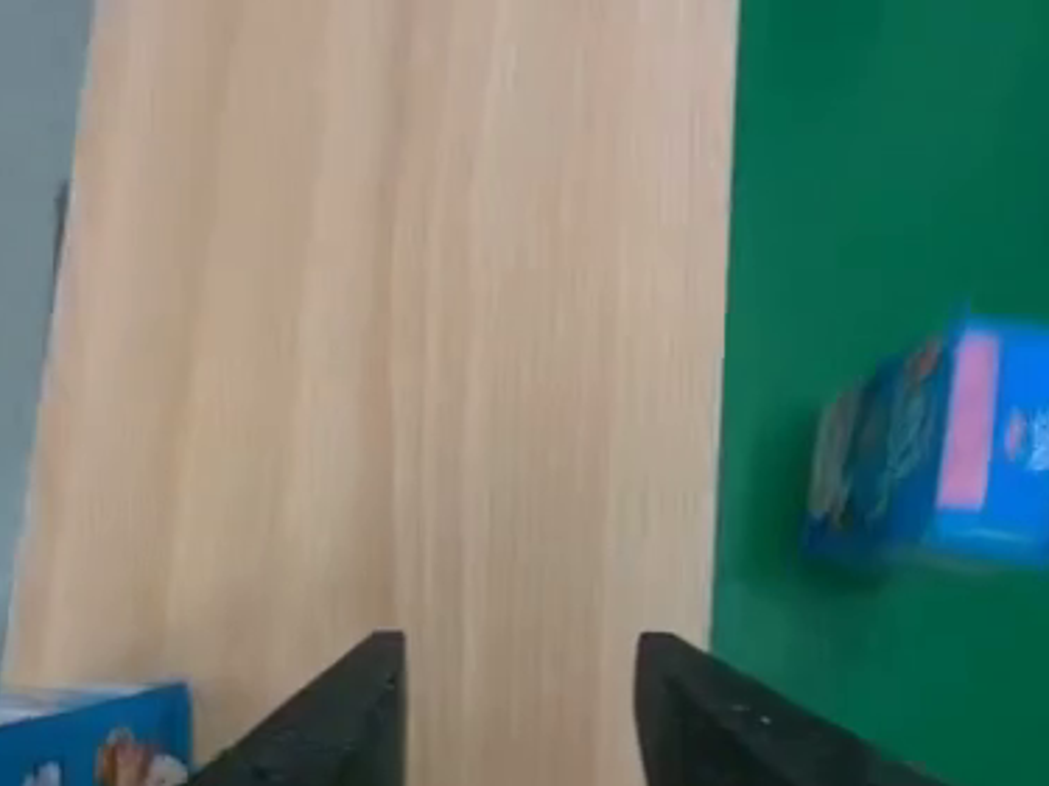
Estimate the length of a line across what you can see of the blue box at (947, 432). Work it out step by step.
Actual size ≈ 7.3 cm
Opposite edges: (933, 559), (961, 323)
Size in pixels = √((961 - 933)² + (559 - 323)²) = 238 px
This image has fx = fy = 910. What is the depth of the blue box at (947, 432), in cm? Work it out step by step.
Distance = focal length · actual size / size in pixels = 910 · 7.3 / 238 = 27.9 cm
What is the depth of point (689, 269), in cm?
25.6
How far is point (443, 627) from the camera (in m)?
0.250
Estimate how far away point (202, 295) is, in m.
0.265
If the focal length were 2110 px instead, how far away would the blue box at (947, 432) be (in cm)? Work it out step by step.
Distance = focal length · actual size / size in pixels = 2110 · 7.3 / 238 = 64.7 cm
